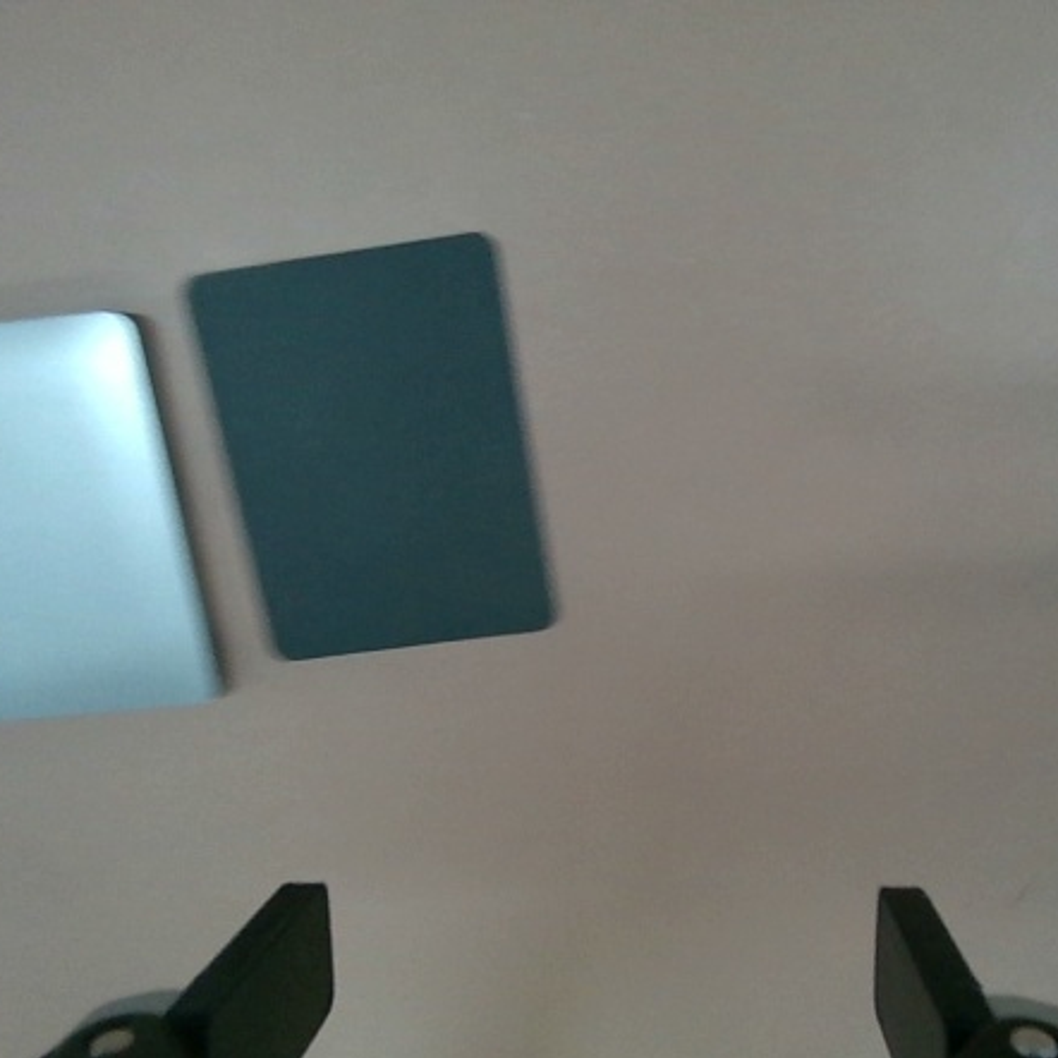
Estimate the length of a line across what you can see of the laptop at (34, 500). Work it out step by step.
Actual span ≈ 21.4 cm
Edge pixels: (19, 322), (54, 715)
Span in pixels = √((54 − 19)² + (715 − 322)²) = 395 px
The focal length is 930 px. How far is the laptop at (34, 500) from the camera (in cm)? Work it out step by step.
Depth = focal length × actual span ÷ span in pixels = 930 × 21.4 ÷ 395 = 50.4 cm
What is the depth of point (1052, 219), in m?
0.45
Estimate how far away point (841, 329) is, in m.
0.47
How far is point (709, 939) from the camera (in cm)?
55.8
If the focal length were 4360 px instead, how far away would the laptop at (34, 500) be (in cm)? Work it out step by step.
Depth = focal length × actual span ÷ span in pixels = 4360 × 21.4 ÷ 395 = 236.2 cm
